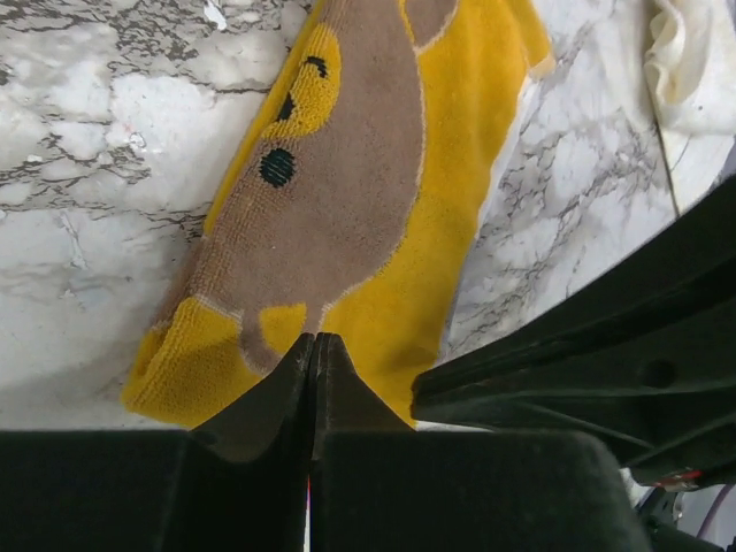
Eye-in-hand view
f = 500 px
Question: Hey, which is nearer the camera, point <269, 29> or point <714, 418>?
Options: point <269, 29> | point <714, 418>
Answer: point <714, 418>

Question: Hey, which is nearer the camera, point <213, 221> or point <4, 380>?
Options: point <4, 380> | point <213, 221>
Answer: point <4, 380>

Question: Hey, which is nearer the camera, point <56, 381> or point <664, 476>?
Options: point <56, 381> | point <664, 476>
Answer: point <56, 381>

Question: How long would a straight line from point <714, 418> to point <664, 476> be?
Options: 6.4 cm | 11.3 cm | 3.6 cm
Answer: 3.6 cm

Question: So is point <524, 40> further from the camera than 40 cm, would you say?
Options: No | Yes
Answer: No

